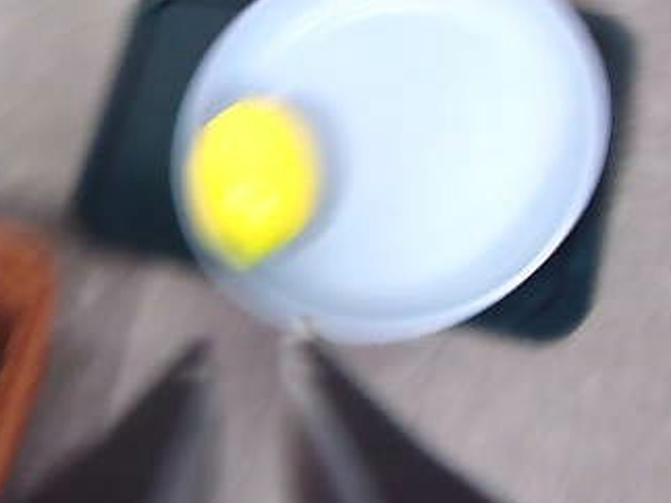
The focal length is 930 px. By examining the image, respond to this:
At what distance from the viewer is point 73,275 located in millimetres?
484

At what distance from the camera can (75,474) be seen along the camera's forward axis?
9.0cm

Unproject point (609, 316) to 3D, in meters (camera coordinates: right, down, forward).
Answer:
(0.118, 0.028, 0.422)

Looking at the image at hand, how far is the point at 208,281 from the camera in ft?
1.53

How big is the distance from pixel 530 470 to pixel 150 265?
0.20 metres

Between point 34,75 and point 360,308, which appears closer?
point 360,308

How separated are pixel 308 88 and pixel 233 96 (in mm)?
38

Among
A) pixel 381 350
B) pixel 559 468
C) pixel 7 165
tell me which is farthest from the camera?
pixel 7 165

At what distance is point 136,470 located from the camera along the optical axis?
91mm

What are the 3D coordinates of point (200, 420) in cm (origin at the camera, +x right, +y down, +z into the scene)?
(-1.5, 1.9, 10.7)

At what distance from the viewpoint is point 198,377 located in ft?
0.37

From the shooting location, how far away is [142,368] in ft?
1.52

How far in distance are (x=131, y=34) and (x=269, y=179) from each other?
0.15 metres

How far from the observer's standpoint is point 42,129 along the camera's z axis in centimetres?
51.1

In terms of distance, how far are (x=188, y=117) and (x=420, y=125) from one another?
0.11 m

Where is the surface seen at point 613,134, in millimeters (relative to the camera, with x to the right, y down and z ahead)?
(127, -54, 440)

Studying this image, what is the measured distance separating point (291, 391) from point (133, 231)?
36.8cm

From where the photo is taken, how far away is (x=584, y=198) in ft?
1.32

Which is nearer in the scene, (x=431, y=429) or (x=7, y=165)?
(x=431, y=429)

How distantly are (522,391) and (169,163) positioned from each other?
0.21m

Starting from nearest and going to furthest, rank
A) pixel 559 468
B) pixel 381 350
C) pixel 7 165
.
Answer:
pixel 559 468
pixel 381 350
pixel 7 165

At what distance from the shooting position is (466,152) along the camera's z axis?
1.449ft

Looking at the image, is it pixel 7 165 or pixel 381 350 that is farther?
pixel 7 165
